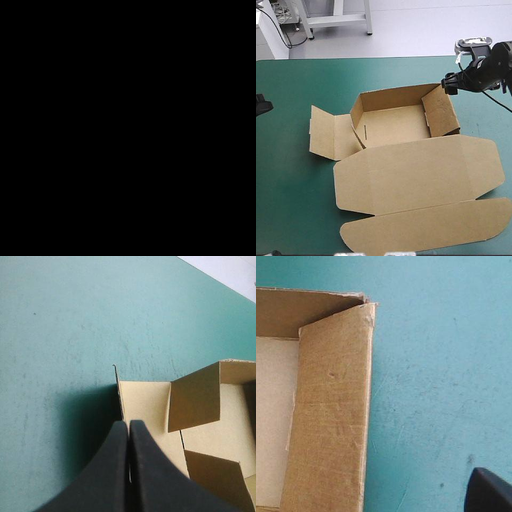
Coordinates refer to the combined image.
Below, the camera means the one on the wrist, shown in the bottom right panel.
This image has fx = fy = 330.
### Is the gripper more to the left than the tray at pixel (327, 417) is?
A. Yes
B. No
B

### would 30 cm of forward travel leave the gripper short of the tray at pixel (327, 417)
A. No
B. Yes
A

